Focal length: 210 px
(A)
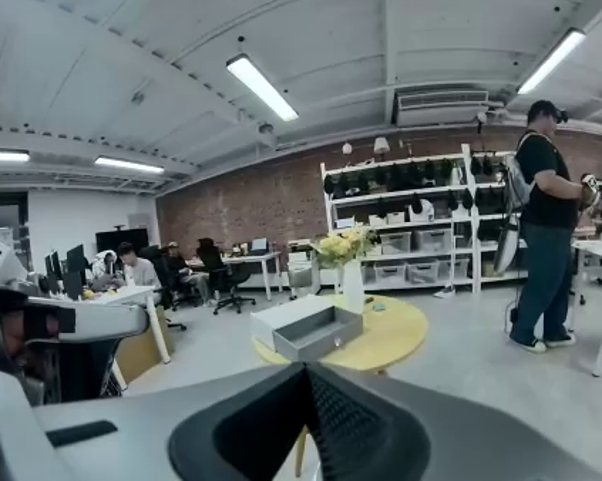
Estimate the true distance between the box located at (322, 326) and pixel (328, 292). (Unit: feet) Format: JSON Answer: {"estimate_ft": 9.5}
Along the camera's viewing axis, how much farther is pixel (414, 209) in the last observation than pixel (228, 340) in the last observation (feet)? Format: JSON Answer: {"estimate_ft": 1.5}
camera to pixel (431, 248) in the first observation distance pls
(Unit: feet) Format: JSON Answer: {"estimate_ft": 8.4}
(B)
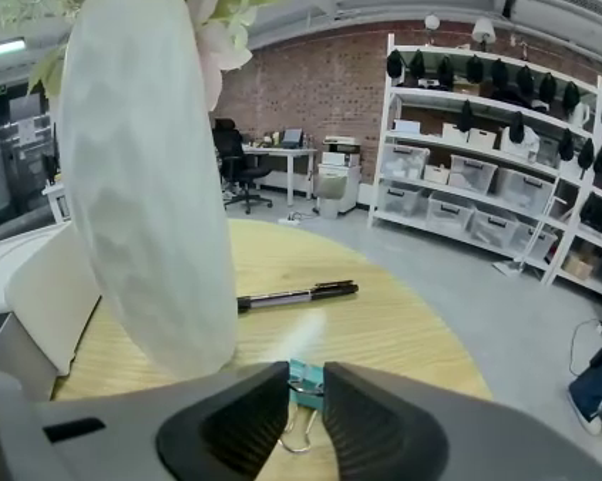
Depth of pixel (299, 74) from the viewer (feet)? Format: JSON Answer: {"estimate_ft": 9.3}
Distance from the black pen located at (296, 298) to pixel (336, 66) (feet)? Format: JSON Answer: {"estimate_ft": 11.1}
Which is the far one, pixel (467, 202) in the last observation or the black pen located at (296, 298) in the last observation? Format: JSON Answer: {"estimate": "pixel (467, 202) in the last observation"}
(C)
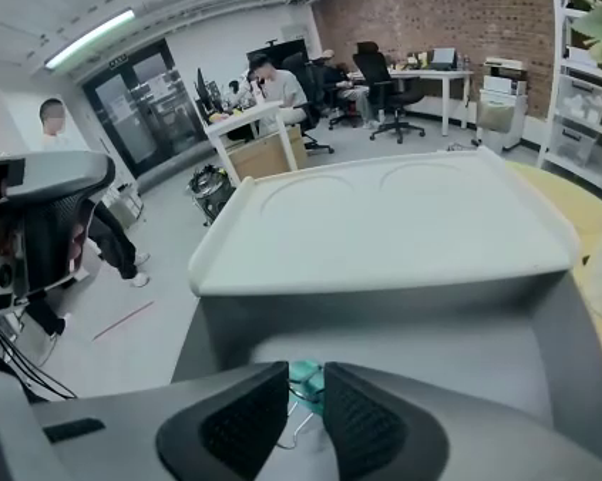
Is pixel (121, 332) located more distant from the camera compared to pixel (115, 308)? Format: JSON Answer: {"estimate": false}
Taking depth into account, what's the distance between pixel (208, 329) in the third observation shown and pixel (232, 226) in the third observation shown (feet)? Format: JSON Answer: {"estimate_ft": 0.3}
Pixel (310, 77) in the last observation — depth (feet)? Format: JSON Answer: {"estimate_ft": 6.6}
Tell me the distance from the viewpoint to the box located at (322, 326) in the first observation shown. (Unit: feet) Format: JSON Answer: {"estimate_ft": 2.1}
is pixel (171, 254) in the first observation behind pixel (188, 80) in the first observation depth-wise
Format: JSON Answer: {"estimate": true}
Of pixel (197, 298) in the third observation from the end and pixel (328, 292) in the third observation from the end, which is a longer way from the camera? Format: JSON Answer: {"estimate": "pixel (197, 298) in the third observation from the end"}
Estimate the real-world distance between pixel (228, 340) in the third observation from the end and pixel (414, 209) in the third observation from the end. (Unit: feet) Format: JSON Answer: {"estimate_ft": 8.9}
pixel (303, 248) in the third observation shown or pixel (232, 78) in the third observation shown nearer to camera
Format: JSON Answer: {"estimate": "pixel (303, 248) in the third observation shown"}
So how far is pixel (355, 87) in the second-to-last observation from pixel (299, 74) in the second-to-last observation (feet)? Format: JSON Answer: {"estimate_ft": 3.1}
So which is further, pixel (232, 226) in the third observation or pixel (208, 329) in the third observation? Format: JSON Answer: {"estimate": "pixel (232, 226) in the third observation"}
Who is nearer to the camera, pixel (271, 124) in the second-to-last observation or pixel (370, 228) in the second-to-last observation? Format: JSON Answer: {"estimate": "pixel (370, 228) in the second-to-last observation"}
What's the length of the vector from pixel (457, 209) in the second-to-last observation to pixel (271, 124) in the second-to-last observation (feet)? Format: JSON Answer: {"estimate_ft": 10.1}
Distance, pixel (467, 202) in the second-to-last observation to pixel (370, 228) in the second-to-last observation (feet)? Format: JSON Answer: {"estimate_ft": 3.4}
